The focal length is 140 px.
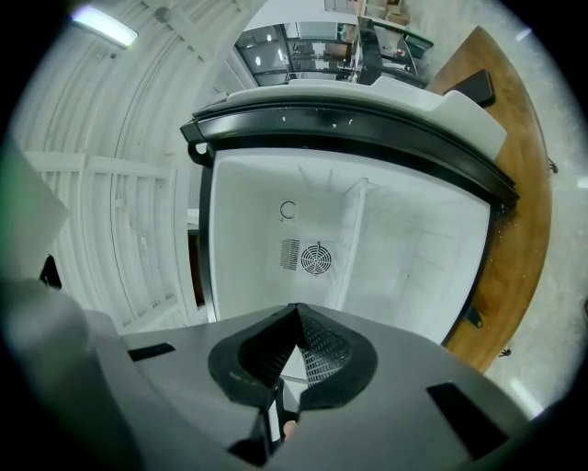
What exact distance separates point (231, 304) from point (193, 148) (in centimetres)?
25.1

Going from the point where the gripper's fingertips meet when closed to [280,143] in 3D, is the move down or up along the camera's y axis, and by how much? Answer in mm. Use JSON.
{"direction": "up", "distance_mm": 154}

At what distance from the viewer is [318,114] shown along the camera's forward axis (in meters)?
0.09

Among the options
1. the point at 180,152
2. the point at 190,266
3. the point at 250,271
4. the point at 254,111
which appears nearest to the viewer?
the point at 254,111

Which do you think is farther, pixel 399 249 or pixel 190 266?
pixel 190 266

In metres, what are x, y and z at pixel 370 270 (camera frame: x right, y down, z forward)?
(0.204, 0.098, 0.342)

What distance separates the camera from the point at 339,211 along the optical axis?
32.9 cm

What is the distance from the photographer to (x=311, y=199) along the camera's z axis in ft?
1.11

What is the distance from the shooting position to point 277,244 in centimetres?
37.2

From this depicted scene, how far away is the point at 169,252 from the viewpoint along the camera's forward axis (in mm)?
1278

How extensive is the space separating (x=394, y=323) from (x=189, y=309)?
88.04 inches

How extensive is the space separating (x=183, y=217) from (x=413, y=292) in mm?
1942

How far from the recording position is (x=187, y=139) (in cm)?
11.9

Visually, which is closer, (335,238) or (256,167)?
(256,167)

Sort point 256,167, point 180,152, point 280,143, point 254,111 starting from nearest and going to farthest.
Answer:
point 254,111
point 280,143
point 256,167
point 180,152

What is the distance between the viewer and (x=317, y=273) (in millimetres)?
364

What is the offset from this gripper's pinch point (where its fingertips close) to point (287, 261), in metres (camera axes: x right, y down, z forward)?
(-0.015, 0.021, 0.268)

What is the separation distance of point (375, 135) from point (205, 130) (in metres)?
0.17

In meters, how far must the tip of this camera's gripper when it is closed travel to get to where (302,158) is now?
0.14

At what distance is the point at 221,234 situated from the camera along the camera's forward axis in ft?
0.60

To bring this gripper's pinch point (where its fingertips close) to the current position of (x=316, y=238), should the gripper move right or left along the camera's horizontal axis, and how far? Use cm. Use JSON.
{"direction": "right", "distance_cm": 6.1}

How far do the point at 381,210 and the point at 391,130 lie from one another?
0.861ft

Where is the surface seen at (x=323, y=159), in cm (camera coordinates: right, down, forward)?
(3.1, -8.0, 13.6)

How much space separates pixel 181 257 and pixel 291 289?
1.68 metres

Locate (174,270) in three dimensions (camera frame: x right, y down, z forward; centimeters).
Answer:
(-143.5, 43.1, 130.8)

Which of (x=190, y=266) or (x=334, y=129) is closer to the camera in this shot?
(x=334, y=129)

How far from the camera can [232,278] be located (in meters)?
0.22
